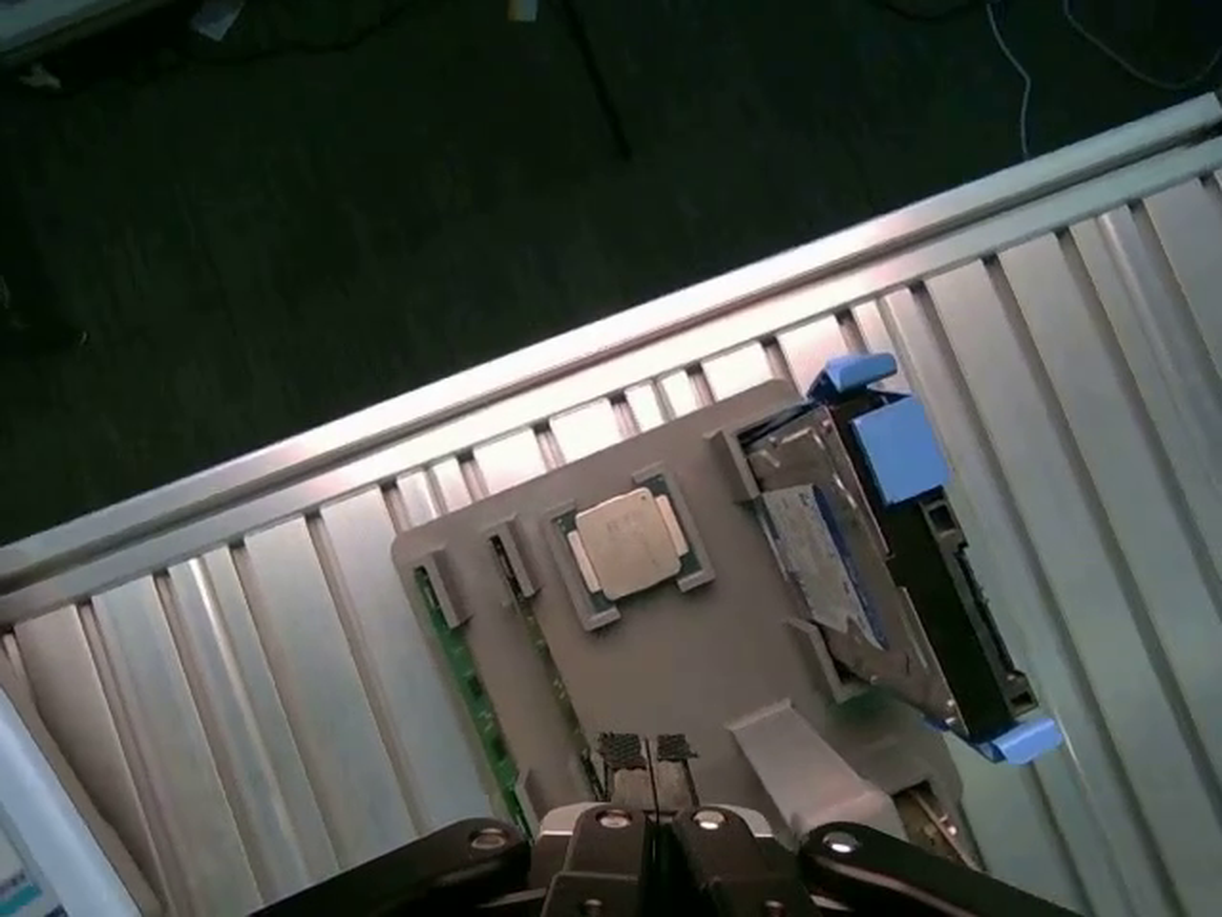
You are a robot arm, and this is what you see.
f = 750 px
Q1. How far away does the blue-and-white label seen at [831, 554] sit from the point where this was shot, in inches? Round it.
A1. 10 inches

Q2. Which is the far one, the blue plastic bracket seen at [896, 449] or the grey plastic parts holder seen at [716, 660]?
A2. the grey plastic parts holder

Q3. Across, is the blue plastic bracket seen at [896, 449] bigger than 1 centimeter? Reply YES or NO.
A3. YES

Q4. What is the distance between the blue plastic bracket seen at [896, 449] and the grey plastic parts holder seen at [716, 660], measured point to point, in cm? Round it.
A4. 18 centimeters

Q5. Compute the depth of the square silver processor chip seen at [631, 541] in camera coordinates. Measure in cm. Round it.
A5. 34 centimeters

